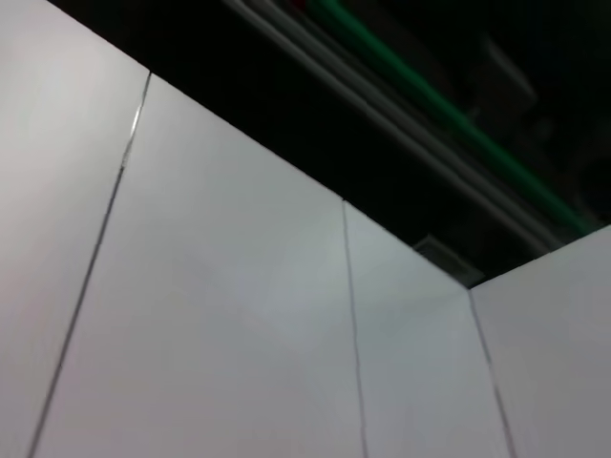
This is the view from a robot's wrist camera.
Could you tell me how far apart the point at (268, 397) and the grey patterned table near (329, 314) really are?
Not visible
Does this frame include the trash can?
No
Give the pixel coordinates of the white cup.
Not in this picture
Point to the green rail.
(450, 111)
Which has the larger distance to the camera, the point at (75, 131) or the point at (408, 441)?
The point at (408, 441)
